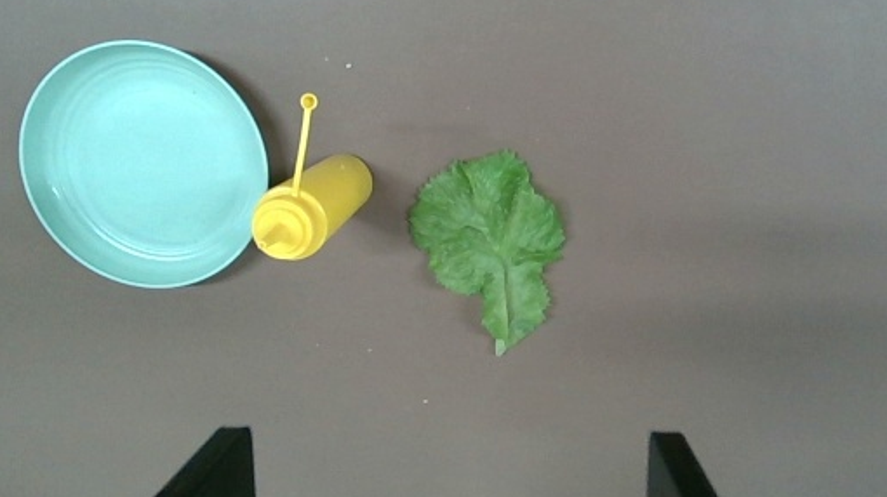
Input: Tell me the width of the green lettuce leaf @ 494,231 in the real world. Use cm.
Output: 11.2 cm
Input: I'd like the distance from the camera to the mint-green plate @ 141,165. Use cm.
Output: 54.9 cm
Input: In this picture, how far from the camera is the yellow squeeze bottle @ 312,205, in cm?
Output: 41.5 cm
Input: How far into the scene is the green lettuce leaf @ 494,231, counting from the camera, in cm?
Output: 54.7 cm
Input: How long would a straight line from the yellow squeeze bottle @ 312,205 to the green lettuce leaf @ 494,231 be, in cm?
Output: 17.4 cm
